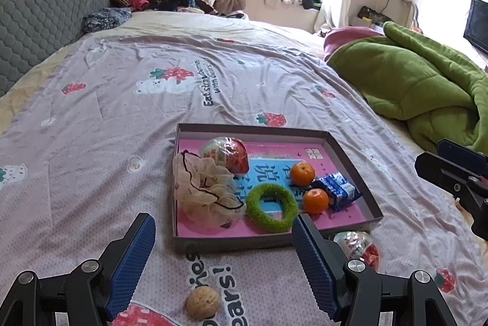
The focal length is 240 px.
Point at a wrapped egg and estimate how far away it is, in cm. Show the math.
Pixel: (225, 153)
Endpoints: (208, 141), (248, 163)
Apparent span = √((248 − 208)² + (163 − 141)²) = 46 px
Actual span ≈ 6.8 cm
Distance = focal length × actual span ÷ apparent span = 240 × 6.8 ÷ 46 = 35.5 cm
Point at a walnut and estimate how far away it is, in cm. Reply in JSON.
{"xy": [203, 303], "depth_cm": 19.8}
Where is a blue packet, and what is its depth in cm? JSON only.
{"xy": [340, 191], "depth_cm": 33.3}
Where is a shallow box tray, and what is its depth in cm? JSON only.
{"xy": [334, 159], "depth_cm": 43.0}
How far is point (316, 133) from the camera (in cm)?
46.3
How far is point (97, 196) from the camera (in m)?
0.29
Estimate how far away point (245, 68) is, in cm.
70.5
